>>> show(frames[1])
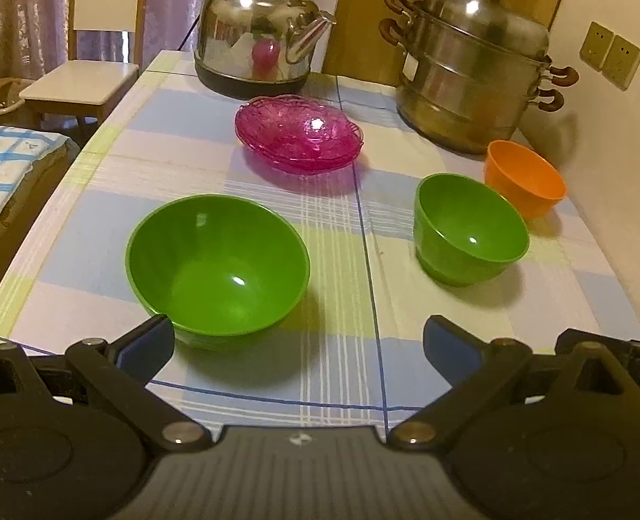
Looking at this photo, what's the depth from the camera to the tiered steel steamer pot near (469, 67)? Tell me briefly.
Maybe 58 centimetres.

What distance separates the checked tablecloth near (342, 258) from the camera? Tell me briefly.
46 centimetres from the camera.

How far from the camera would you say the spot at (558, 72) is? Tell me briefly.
Around 61 centimetres.

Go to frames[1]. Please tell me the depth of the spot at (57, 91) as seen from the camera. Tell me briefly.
Somewhere near 119 centimetres.

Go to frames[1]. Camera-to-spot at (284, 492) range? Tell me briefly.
Close to 5 centimetres.

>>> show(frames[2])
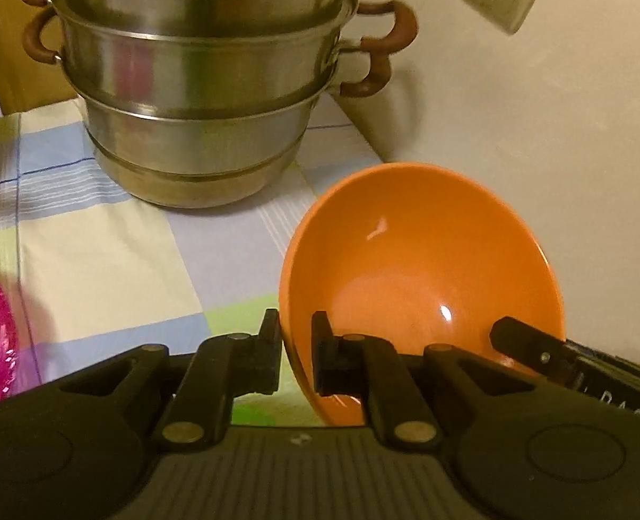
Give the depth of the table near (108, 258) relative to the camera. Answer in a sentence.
The depth is 36 centimetres.

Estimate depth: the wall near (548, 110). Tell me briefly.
Somewhere near 31 centimetres.

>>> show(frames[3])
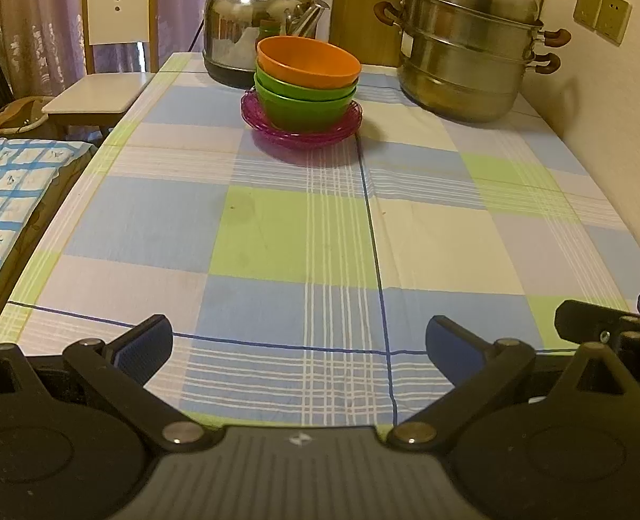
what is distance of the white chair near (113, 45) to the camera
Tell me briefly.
Around 147 centimetres.

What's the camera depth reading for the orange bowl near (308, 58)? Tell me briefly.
Estimated at 56 centimetres.

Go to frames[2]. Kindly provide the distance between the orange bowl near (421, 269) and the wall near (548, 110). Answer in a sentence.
My estimate is 23 centimetres.

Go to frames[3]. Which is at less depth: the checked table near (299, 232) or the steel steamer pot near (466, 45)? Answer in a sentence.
The checked table is nearer the lens.

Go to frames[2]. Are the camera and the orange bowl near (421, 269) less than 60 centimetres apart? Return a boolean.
True

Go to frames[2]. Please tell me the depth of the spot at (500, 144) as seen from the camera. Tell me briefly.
Close to 38 centimetres.

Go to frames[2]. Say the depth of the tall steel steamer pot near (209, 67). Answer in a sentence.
Its depth is about 27 centimetres.

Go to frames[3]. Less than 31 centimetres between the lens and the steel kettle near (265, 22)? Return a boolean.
False

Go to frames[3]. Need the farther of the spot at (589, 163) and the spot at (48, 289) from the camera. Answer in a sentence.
The spot at (589, 163) lies farther out.

